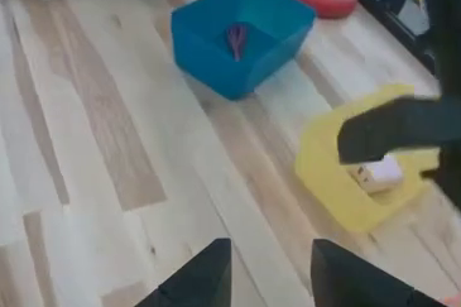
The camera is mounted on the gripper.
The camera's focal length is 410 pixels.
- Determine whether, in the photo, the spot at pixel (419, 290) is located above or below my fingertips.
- below
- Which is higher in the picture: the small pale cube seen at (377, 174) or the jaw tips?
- the small pale cube seen at (377, 174)
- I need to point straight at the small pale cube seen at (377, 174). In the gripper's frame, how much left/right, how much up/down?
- right 149 millimetres; down 97 millimetres
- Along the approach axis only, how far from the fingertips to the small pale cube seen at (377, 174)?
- 339 millimetres
